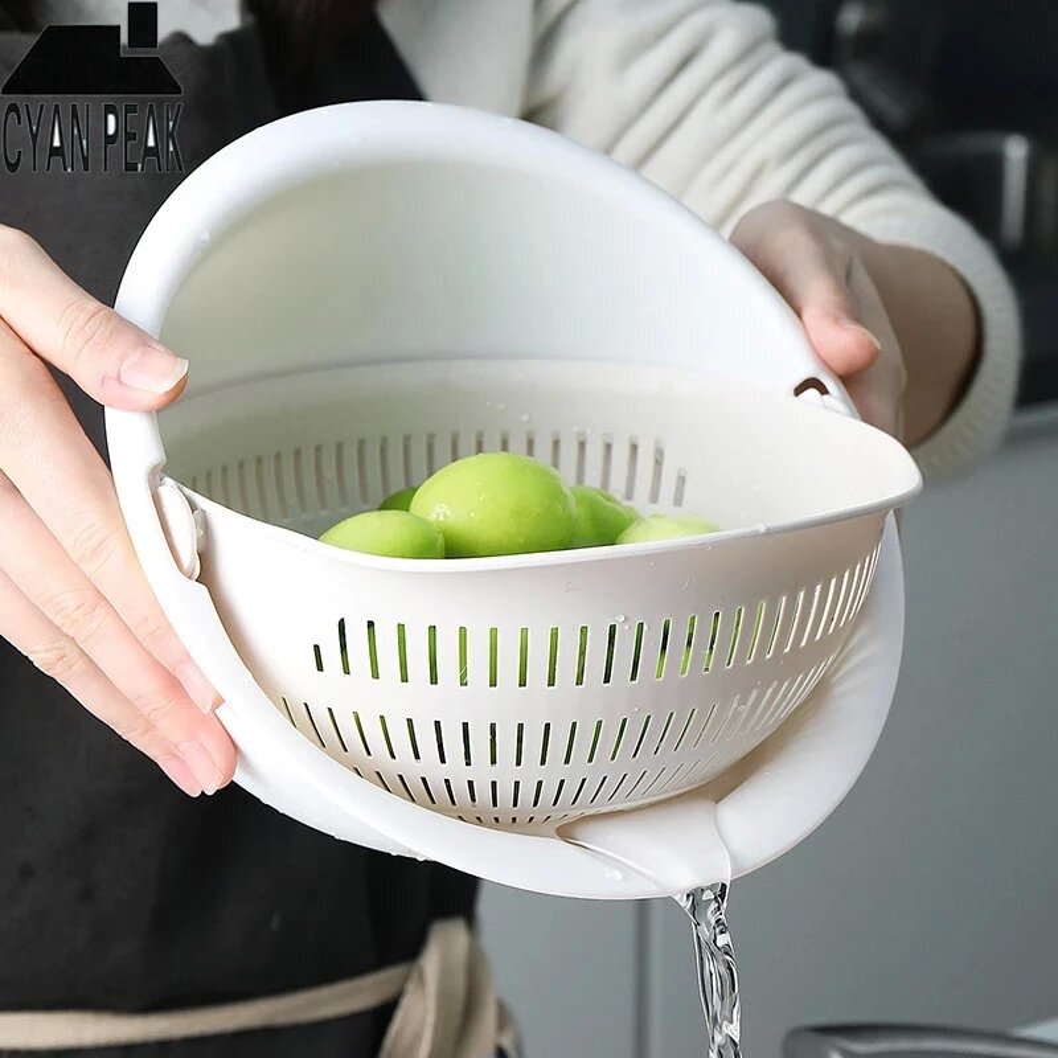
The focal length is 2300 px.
Quick question, how long is the green fruit @ column 497, row 505?
(A) 3.9 in
(B) 2.7 in
(C) 1.8 in
Answer: C
Measure how far the green fruit @ column 497, row 505 and the inner strainer basket @ column 537, row 624 are from each other.
(A) 7.8 in
(B) 3.6 in
(C) 16.8 in
Answer: B
How far away from the viewer does the inner strainer basket sit?
(A) 7.5 in
(B) 4.3 in
(C) 13.0 in
(D) 22.6 in
Answer: D
